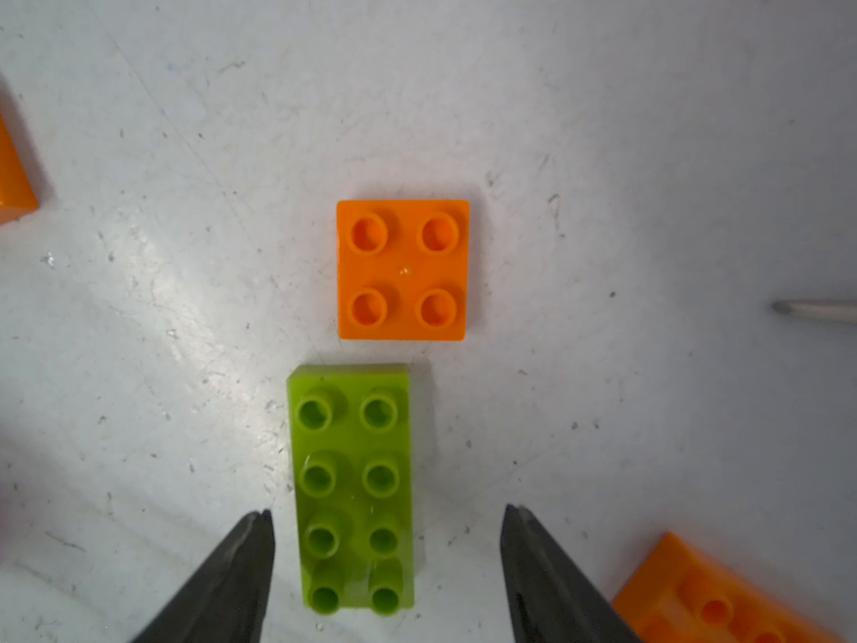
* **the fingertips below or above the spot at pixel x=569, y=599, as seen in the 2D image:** Above.
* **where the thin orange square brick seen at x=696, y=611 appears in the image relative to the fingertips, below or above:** Below.
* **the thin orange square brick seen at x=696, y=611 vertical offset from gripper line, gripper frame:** Down 2 centimetres.
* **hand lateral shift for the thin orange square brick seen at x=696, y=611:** Right 8 centimetres.
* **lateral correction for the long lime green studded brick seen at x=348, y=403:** Left 1 centimetre.
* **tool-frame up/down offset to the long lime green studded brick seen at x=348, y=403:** Shift 3 centimetres up.
